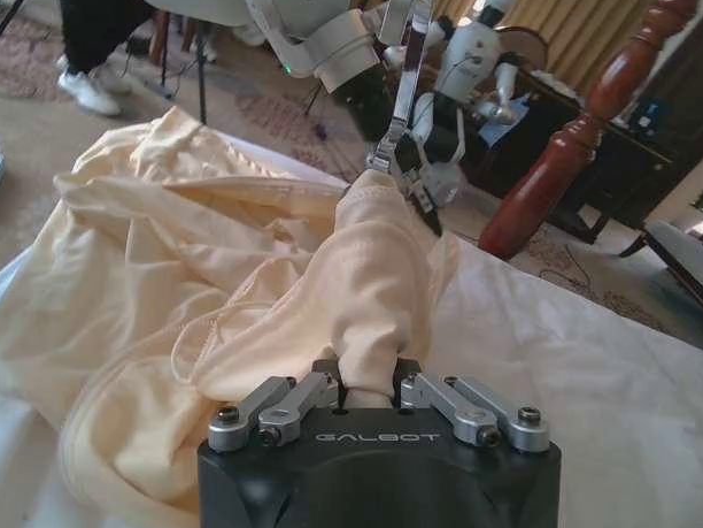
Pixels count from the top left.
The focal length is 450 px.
* **range to point [190, 328]:** 0.37 m
* **point [624, 380] observed depth:** 0.67 m
* **point [694, 151] compared to point [185, 92], nearer:** Point [185, 92]
